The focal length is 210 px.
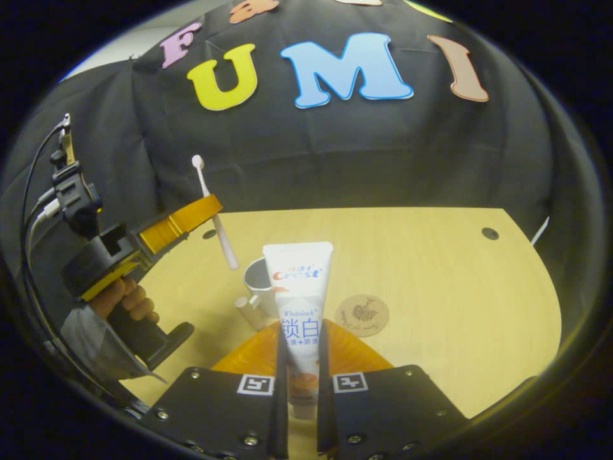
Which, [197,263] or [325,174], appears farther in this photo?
[325,174]

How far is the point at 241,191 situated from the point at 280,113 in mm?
363

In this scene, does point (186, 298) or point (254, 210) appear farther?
point (254, 210)

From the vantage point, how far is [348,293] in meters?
0.334

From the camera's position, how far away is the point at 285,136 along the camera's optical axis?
592mm

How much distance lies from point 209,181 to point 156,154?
1.216 feet

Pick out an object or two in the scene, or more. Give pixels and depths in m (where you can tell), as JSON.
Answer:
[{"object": "pale wooden handle", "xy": [246, 310], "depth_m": 0.227}, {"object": "cup", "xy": [257, 283]}, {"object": "round coaster", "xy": [362, 314], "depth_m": 0.290}, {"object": "toothpaste", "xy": [299, 319], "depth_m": 0.113}]

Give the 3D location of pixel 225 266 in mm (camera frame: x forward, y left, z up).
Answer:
(468, 198, -100)

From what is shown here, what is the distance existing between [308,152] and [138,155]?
837 mm

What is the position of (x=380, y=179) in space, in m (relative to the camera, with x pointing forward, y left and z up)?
(0.570, -0.221, 0.171)

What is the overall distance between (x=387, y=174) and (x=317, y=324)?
555 millimetres

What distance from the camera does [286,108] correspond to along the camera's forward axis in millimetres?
535

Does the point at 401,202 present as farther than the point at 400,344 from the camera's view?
Yes

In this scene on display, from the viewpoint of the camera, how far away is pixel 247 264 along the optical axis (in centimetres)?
46.6

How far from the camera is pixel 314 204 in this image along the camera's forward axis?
695 mm

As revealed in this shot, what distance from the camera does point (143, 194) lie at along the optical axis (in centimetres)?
74.7

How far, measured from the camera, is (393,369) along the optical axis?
0.063 m

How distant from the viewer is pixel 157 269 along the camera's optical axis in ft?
1.671
